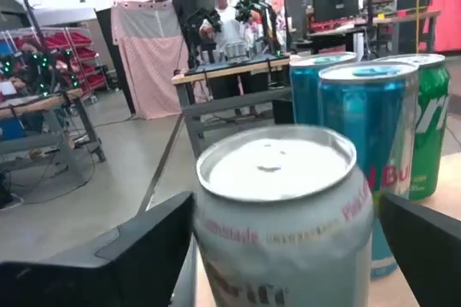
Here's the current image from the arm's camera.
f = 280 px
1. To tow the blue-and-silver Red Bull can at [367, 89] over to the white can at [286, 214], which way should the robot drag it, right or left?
Left.
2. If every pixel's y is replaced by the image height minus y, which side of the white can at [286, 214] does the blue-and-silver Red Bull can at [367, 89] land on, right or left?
Right.
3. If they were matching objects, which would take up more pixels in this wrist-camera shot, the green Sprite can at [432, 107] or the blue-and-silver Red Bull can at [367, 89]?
The blue-and-silver Red Bull can.
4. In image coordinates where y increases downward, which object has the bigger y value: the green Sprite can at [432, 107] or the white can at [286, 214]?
The white can.
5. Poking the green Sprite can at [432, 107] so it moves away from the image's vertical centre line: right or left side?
Left.
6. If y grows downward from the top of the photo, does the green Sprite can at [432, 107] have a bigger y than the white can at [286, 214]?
No.
